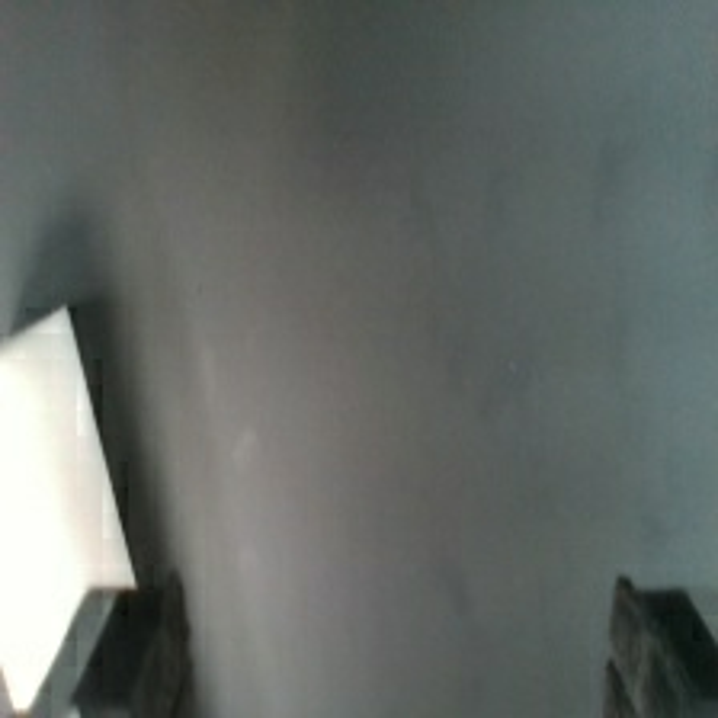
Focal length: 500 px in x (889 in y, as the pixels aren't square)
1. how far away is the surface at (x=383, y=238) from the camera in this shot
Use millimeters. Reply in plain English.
The surface at (x=383, y=238) is at a depth of 145 mm.
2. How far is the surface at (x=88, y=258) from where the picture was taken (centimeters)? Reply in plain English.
In this image, the depth of the surface at (x=88, y=258) is roughly 14.8 cm.
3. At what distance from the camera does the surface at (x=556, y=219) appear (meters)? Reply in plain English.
The range from the camera to the surface at (x=556, y=219) is 0.143 m.
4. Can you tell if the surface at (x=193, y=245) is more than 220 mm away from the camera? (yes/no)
No.
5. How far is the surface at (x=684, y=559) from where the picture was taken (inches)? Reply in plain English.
Looking through the camera, the surface at (x=684, y=559) is about 6.2 in away.
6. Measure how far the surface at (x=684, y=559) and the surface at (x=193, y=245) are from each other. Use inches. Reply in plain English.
The distance of the surface at (x=684, y=559) from the surface at (x=193, y=245) is about 6.2 in.
